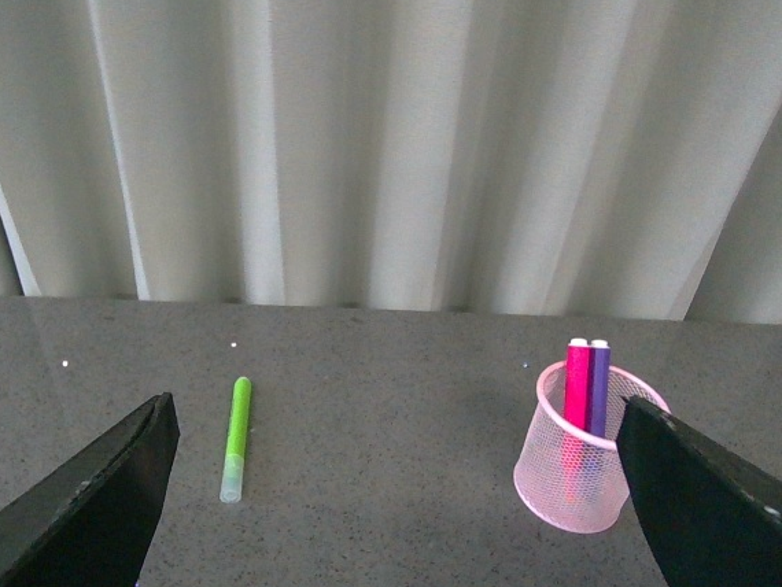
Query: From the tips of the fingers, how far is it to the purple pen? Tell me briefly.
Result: The gap between the jaw tips and the purple pen is about 333 mm.
